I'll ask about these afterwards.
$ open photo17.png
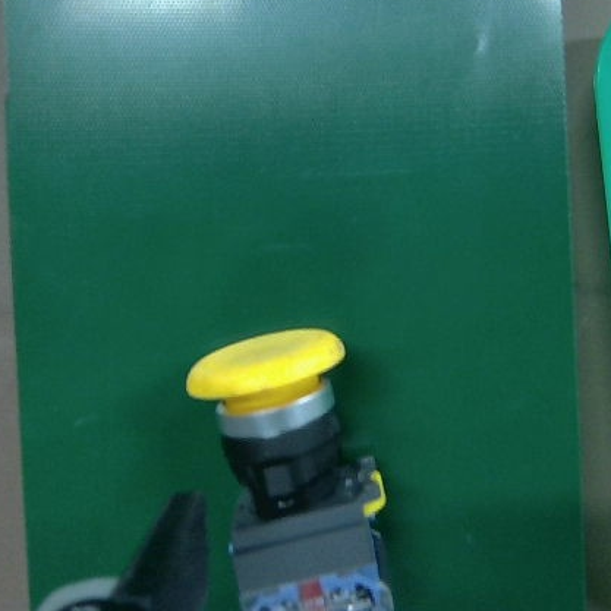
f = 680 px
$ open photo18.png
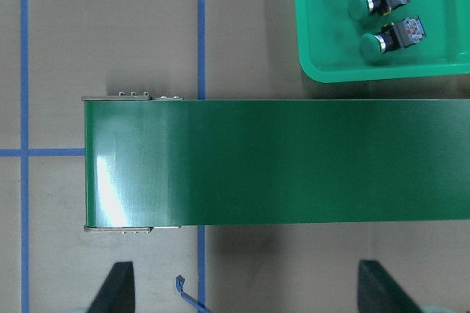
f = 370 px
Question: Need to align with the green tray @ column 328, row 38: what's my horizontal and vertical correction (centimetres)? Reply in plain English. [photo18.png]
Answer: 14.0 centimeters to the right and 15.3 centimeters up, then it's aligned.

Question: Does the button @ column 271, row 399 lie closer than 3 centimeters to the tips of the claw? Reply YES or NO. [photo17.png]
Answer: NO

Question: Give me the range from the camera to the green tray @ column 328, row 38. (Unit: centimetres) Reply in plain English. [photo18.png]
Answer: Maybe 51.3 centimeters.

